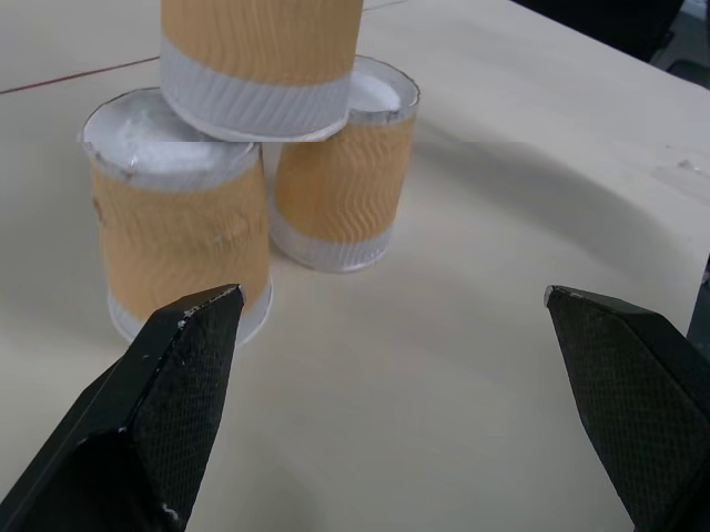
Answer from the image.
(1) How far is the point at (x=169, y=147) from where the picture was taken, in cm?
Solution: 12.8
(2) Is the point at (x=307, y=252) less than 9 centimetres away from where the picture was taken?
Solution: No
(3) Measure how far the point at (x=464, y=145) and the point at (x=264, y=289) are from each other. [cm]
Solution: 20.9
